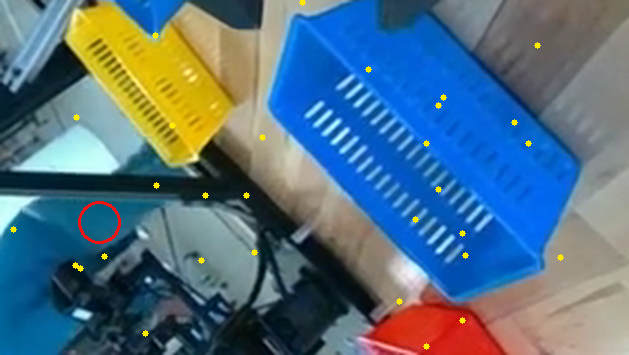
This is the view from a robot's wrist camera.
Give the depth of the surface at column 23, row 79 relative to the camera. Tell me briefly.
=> About 75 cm.
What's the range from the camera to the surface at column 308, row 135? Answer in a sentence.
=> The depth is 42 cm.
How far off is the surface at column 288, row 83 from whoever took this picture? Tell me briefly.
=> Roughly 39 cm.
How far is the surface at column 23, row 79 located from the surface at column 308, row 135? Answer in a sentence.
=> It's about 45 cm.
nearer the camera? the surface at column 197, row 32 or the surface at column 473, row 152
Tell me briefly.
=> Going with the surface at column 473, row 152.
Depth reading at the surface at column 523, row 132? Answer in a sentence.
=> It's 33 cm away.
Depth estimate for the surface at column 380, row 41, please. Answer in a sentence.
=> It's 32 cm away.
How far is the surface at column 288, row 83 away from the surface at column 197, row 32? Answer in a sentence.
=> I get 24 cm.
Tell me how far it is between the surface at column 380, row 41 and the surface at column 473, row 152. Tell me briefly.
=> roughly 7 cm
